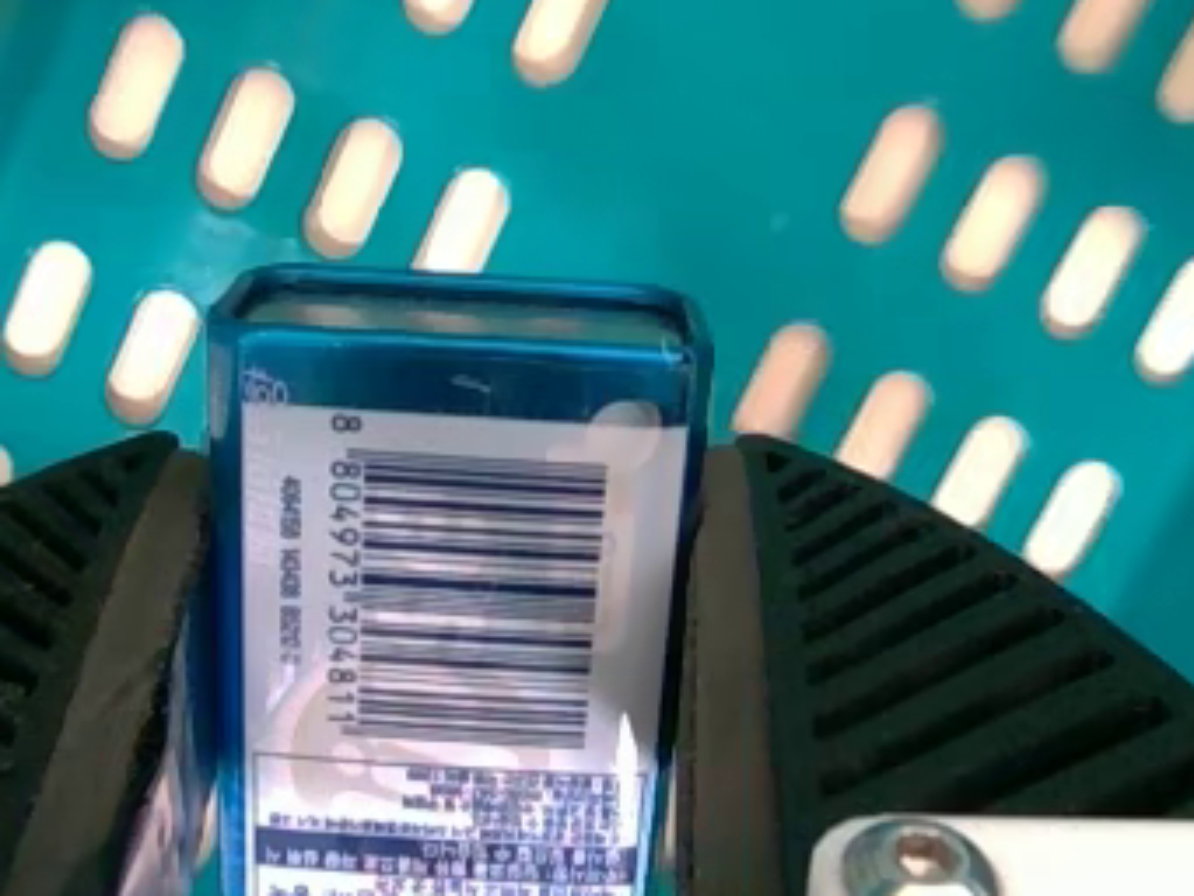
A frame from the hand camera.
Grasp planning: width of the barcode located at [481, 551]? Reply in plain English. 2.0 cm or so.
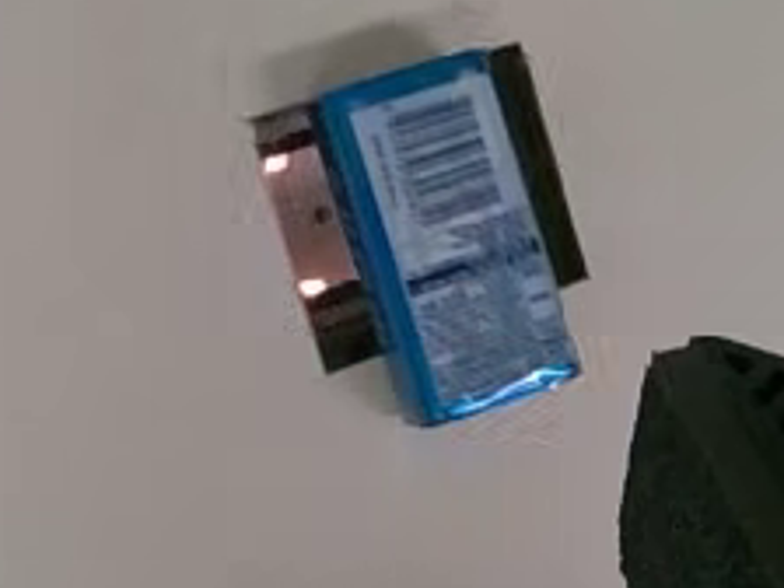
Grasp planning: width of the blue box located at [449, 253]? Reply in plain English. 4.0 cm or so.
